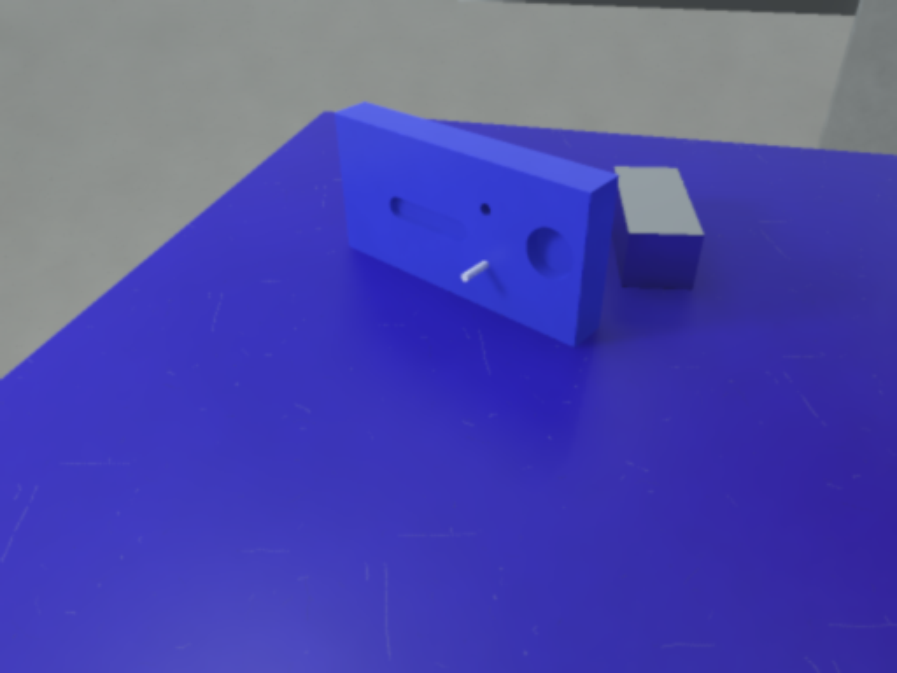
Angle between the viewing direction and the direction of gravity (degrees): 54
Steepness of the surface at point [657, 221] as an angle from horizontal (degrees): 0
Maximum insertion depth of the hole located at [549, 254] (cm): 1
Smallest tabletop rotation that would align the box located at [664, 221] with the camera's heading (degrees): 6
